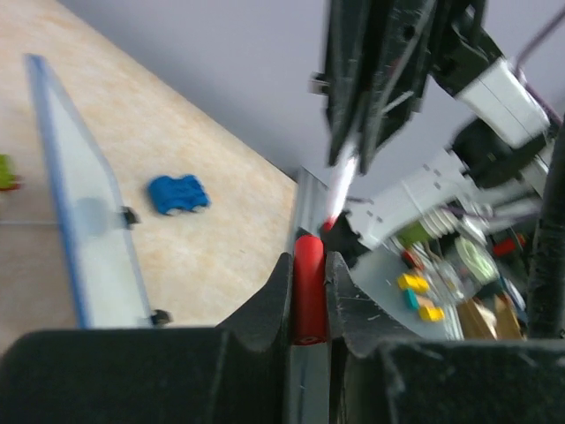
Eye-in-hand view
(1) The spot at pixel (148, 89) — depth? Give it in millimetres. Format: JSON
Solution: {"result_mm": 740}
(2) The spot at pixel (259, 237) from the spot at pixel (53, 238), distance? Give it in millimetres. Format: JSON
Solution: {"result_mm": 329}
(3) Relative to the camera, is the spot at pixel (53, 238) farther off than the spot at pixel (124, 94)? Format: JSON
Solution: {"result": false}
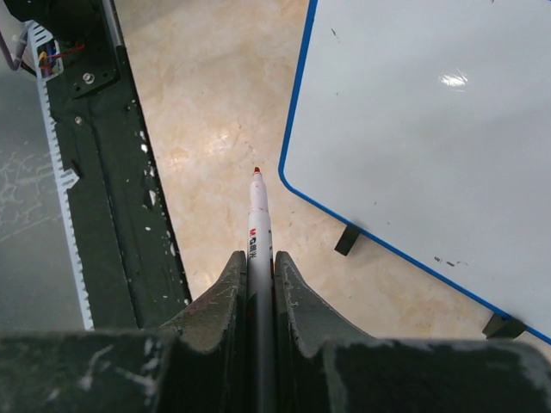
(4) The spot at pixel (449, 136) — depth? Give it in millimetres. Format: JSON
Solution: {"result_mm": 235}
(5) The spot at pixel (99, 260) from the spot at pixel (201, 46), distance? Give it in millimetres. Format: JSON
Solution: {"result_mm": 276}
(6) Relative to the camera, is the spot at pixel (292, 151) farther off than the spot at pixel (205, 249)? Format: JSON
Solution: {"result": false}
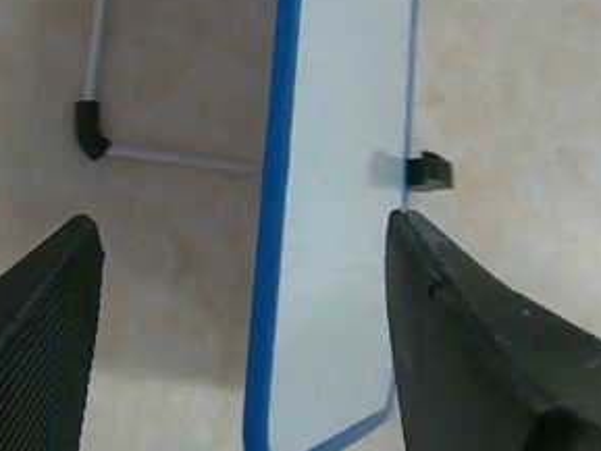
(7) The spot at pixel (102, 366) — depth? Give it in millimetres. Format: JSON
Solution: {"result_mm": 380}
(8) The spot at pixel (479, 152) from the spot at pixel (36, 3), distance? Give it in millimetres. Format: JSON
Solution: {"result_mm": 234}
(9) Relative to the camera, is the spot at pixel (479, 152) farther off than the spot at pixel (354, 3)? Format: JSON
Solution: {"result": true}
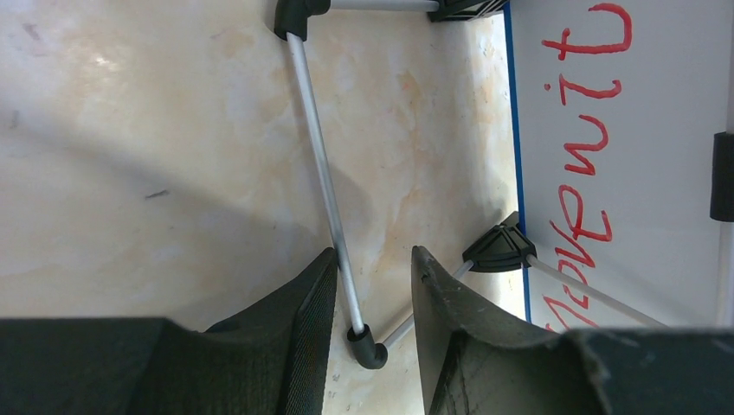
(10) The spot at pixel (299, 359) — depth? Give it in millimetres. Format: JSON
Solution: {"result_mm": 77}
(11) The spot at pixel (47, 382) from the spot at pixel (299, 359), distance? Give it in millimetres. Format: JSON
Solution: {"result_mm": 51}
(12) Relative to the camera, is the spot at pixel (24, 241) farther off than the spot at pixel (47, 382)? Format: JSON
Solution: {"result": true}
